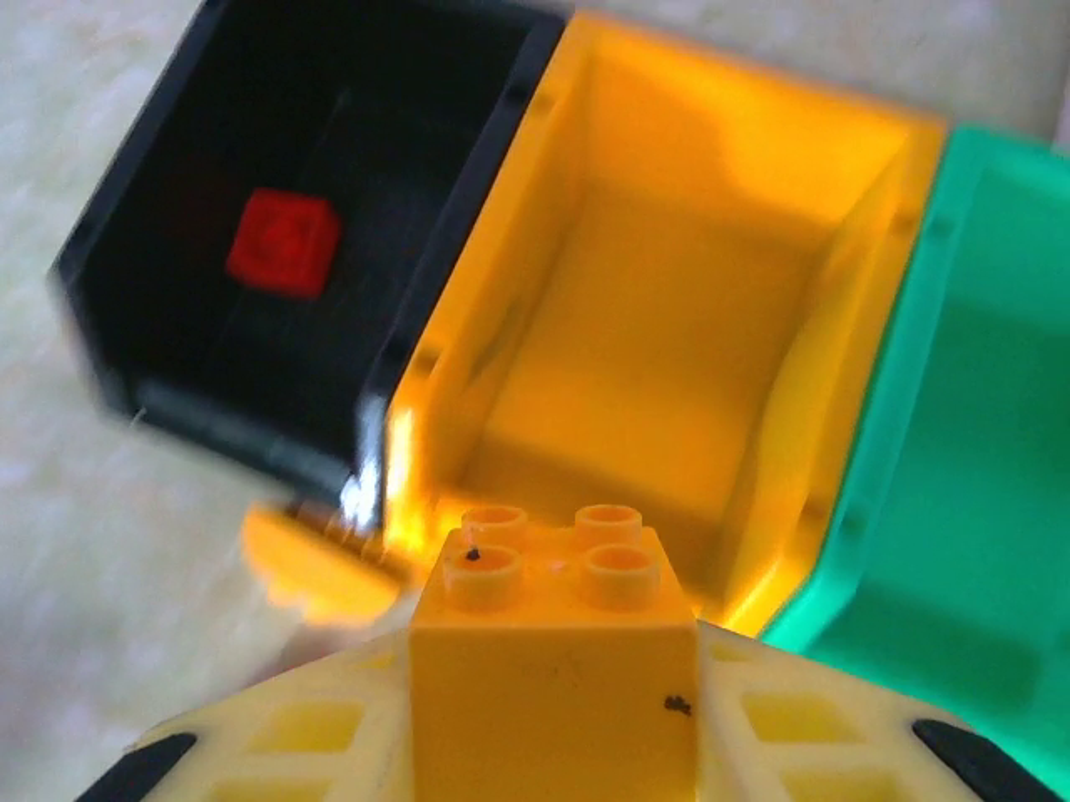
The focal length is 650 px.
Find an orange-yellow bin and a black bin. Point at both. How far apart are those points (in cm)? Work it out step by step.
Orange-yellow bin: at (652, 335), depth ≈ 26.1 cm
Black bin: at (380, 107), depth ≈ 28.9 cm
Difference across the image ≈ 15.7 cm
Depth difference = 28.9 - 26.1 = 2.8 cm
Straight-line distance = √(difference across the image² + depth difference²) = √(15.7² + 2.8²) = 15.9 cm
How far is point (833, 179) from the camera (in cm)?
21.7
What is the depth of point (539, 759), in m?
0.068
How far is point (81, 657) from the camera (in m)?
0.258
